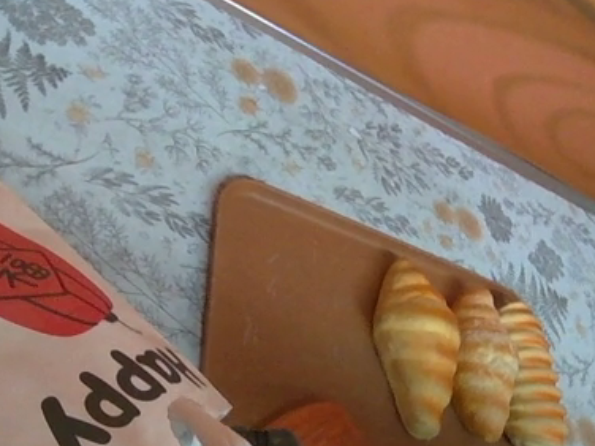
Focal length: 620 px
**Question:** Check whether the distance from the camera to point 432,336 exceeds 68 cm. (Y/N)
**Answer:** N

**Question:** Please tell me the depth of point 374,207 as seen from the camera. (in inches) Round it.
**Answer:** Somewhere near 24 in.

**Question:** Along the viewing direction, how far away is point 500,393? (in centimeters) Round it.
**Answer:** It's about 53 cm away.

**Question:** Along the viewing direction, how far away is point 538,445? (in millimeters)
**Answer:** I'd say 552 mm.

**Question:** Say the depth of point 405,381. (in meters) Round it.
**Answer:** Roughly 0.49 m.

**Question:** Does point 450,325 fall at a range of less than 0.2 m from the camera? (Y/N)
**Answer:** N

